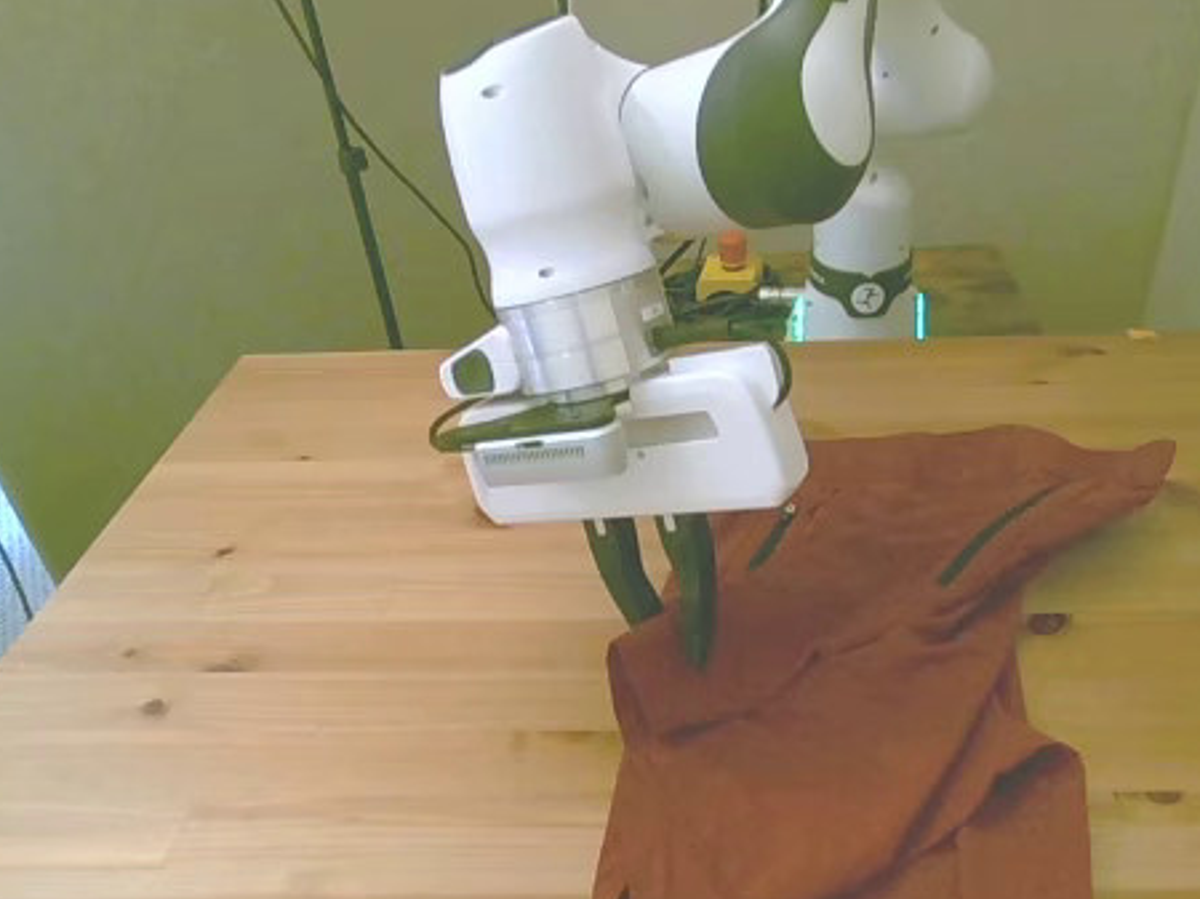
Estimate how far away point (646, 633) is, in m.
0.605
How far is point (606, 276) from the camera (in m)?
0.514
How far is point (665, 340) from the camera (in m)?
0.532
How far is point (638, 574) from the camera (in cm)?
60.3
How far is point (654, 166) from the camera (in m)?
0.543
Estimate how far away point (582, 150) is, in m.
0.501
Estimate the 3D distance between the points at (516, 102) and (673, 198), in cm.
9.7
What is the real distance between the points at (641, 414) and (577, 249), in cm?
9.1
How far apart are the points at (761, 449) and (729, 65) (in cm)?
18.5
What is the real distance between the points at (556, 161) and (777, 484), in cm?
18.6
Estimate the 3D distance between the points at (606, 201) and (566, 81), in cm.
5.8
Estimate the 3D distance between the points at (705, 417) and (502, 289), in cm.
11.9
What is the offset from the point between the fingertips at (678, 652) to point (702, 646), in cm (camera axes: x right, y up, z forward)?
1.4, 0.7, -2.0
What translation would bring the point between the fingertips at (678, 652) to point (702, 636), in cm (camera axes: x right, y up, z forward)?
1.4, 1.3, -2.1
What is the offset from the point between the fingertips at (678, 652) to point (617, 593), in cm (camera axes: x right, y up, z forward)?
-3.5, 3.5, -0.7
